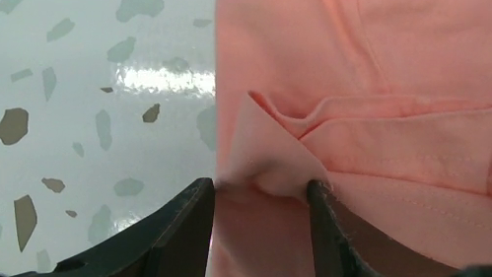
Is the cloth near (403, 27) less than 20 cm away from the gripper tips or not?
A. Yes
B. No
A.
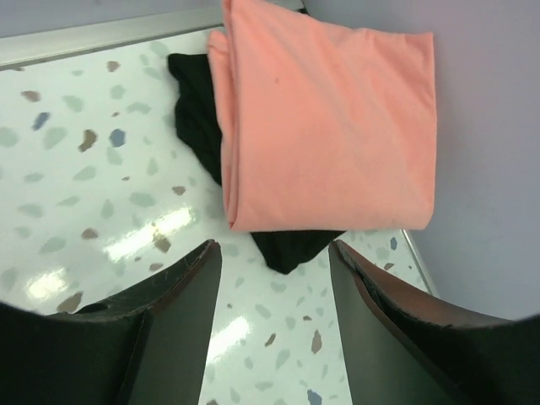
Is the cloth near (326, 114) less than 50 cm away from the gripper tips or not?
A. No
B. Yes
B.
